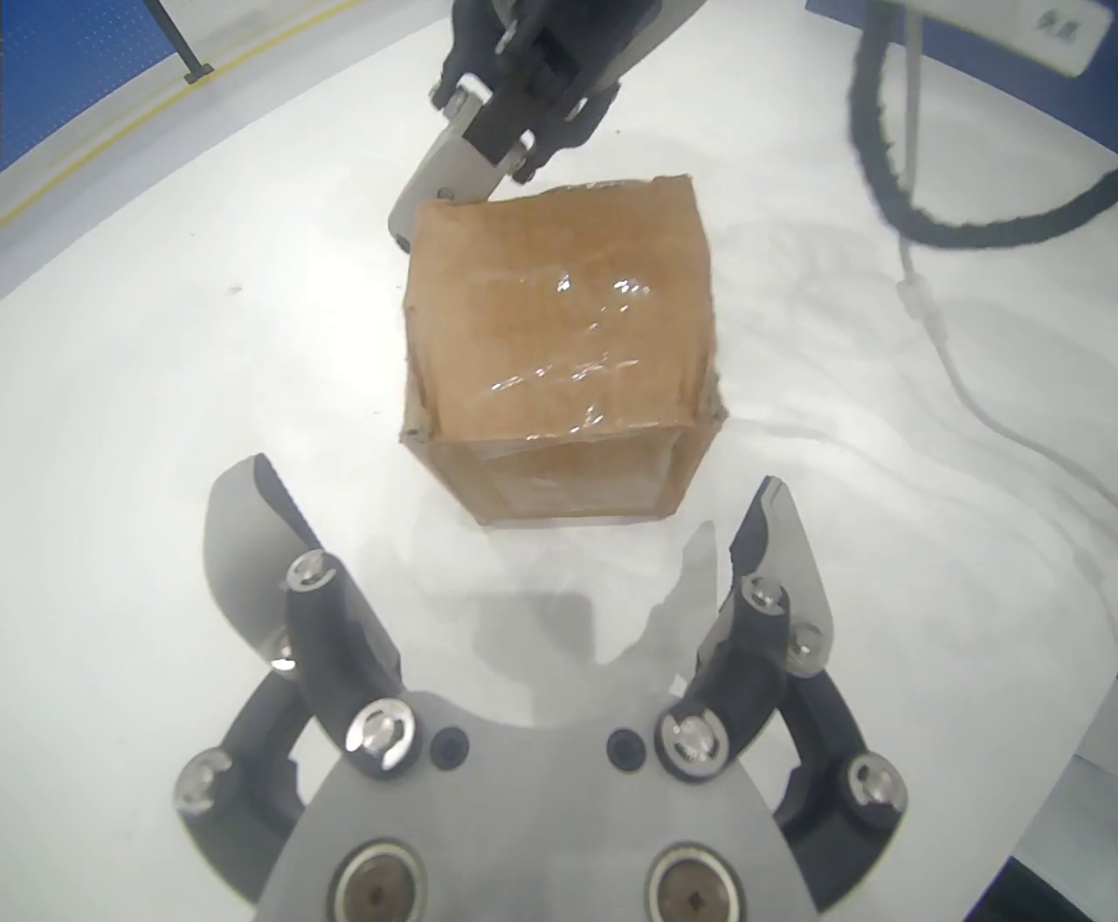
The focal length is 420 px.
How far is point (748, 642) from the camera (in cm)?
7.6
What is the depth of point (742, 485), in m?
0.16
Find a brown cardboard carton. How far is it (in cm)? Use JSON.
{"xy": [564, 385], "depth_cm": 9.7}
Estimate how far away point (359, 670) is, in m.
0.07
